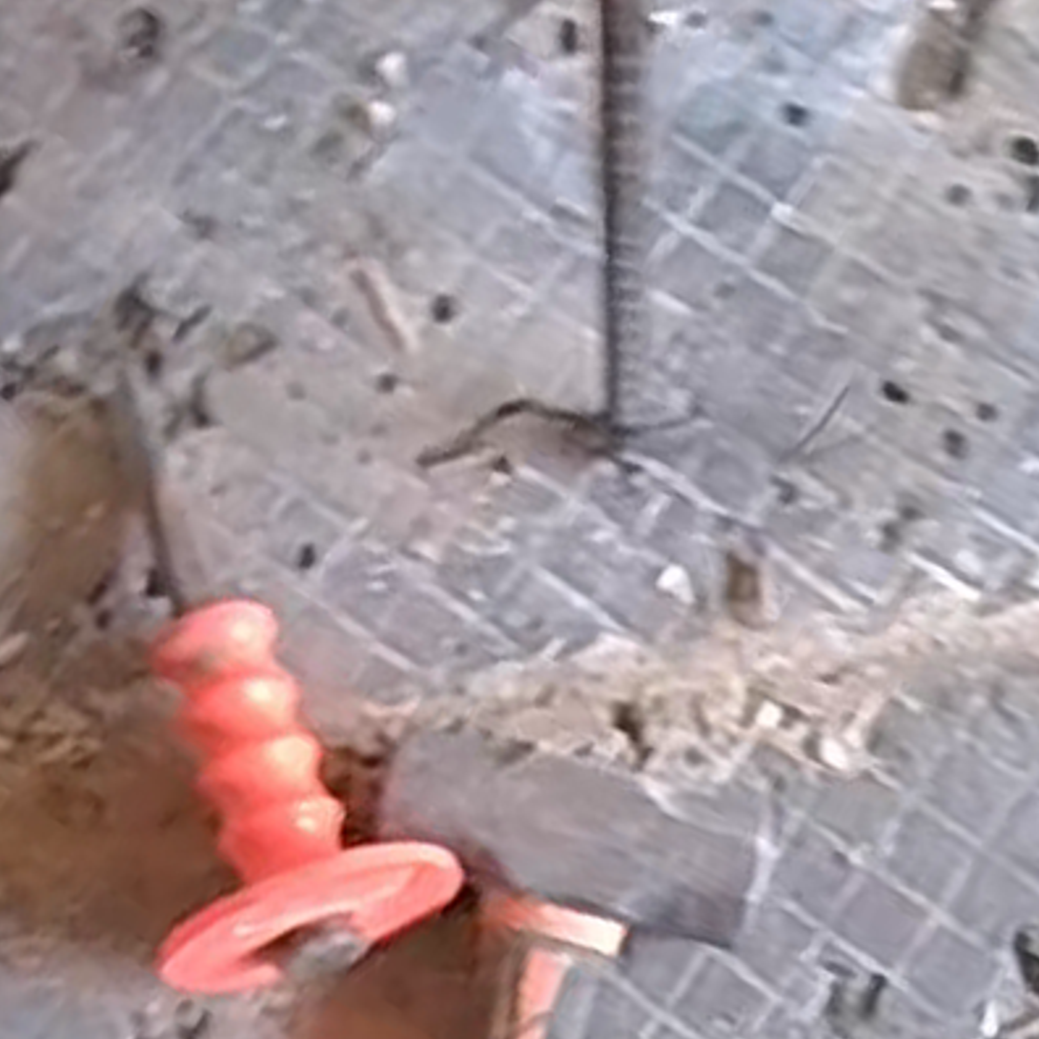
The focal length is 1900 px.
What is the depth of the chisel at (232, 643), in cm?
53.3
